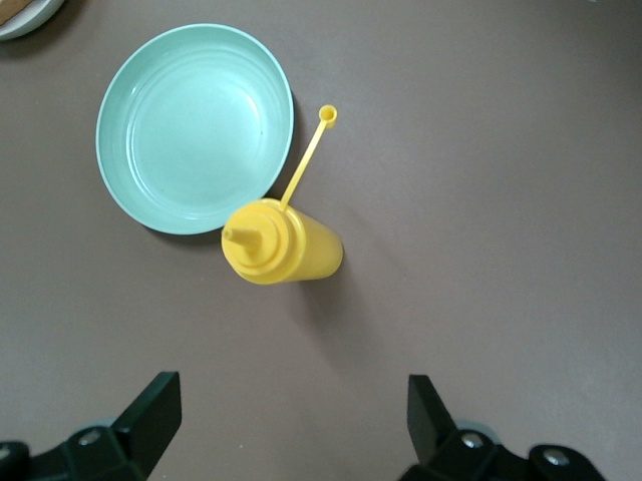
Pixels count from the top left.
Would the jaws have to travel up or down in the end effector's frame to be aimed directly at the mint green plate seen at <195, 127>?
Up.
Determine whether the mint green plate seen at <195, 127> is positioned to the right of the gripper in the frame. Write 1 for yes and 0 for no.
0
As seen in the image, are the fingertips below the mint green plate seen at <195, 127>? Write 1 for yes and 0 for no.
1.
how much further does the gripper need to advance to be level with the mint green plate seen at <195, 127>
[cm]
Approx. 23.3 cm.
